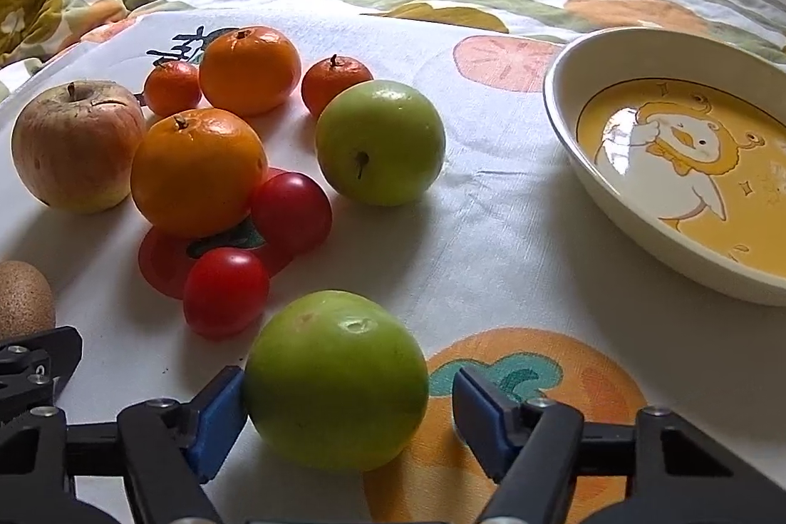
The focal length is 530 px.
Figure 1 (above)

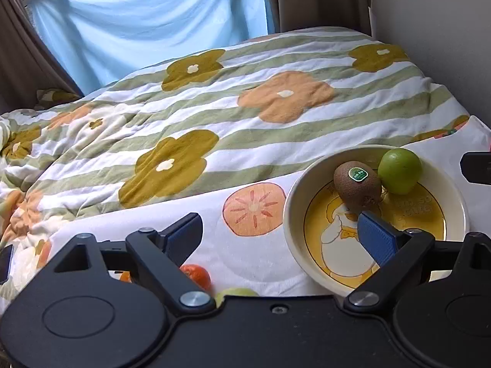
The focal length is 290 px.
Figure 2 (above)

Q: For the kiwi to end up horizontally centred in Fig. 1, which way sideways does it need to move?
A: right
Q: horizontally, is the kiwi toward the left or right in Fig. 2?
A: right
